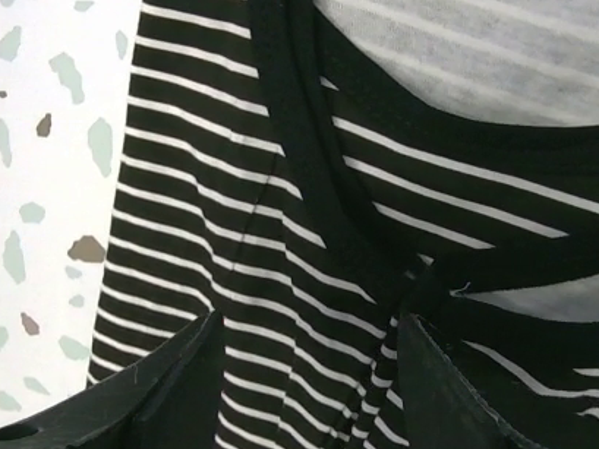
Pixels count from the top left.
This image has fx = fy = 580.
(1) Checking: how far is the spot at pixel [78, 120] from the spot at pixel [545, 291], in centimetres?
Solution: 16.3 centimetres.
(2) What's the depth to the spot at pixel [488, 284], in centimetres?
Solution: 15.1 centimetres.
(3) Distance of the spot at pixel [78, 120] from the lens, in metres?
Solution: 0.206 metres.
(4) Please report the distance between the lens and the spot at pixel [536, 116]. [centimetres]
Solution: 14.1 centimetres.
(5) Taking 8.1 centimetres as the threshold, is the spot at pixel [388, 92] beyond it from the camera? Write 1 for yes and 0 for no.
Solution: 1
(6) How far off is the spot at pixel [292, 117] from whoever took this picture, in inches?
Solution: 6.4 inches.
